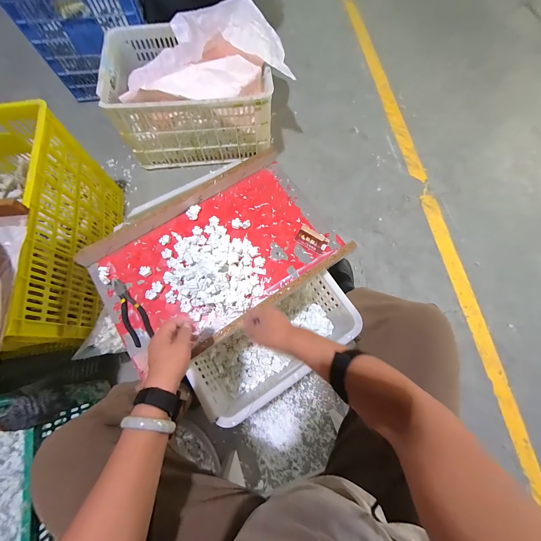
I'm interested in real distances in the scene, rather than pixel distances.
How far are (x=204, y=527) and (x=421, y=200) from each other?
125.4cm

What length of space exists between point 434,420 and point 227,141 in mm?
1067

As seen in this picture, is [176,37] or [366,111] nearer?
[176,37]

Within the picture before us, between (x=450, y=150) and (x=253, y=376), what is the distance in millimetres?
1368

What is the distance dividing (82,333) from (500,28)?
2524 millimetres

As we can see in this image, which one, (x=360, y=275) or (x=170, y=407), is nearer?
(x=170, y=407)

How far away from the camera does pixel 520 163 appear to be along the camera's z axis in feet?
3.813

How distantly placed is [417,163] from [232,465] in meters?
1.413

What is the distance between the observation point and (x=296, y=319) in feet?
2.724

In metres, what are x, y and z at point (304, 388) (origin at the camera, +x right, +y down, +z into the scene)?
(0.116, 0.401, 0.839)

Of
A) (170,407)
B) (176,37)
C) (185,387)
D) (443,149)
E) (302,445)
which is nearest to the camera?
(170,407)

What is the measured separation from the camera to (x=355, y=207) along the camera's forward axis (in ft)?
3.467

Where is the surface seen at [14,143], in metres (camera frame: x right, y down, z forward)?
(-0.848, -0.419, 0.799)

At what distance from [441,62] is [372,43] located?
380 mm

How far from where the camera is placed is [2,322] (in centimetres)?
48.9

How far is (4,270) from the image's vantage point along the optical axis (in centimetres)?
51.1

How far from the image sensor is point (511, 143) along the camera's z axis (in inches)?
46.86

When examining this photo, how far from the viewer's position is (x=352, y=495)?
1.170 feet

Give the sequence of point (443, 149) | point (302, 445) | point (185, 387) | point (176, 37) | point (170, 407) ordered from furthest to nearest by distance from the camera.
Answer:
point (443, 149) → point (176, 37) → point (302, 445) → point (185, 387) → point (170, 407)

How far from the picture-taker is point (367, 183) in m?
1.098

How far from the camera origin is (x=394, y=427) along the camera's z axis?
28.2 centimetres

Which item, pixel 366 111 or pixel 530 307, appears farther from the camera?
pixel 366 111

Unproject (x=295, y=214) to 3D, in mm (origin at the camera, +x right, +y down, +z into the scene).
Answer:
(69, -157, 684)
